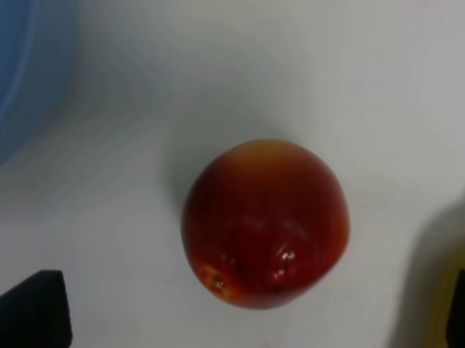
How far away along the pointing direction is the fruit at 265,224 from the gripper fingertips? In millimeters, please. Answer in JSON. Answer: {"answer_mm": 60}
